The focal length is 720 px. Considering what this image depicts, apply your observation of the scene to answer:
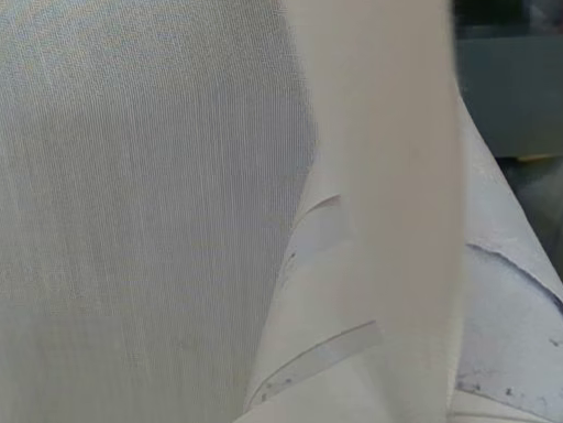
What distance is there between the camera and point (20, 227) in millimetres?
428

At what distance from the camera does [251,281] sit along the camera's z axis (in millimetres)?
434

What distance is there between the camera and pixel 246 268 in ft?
1.426

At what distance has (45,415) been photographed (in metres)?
0.481

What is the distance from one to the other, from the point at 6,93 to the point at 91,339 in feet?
0.521

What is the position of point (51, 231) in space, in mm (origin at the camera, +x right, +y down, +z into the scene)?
(-133, 11, 428)

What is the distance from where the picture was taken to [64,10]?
0.367 meters

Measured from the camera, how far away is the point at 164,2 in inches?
14.49

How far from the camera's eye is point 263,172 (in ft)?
1.362

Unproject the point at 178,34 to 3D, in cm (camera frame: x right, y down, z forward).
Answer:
(-5.3, -9.4, 37.6)

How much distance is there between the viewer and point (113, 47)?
37.9 cm

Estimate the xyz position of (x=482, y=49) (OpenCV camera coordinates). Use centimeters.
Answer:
(11.4, -9.1, 38.8)

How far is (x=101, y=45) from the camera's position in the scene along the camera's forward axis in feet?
1.242

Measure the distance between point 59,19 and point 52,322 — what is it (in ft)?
0.623

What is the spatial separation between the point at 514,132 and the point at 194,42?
194 mm
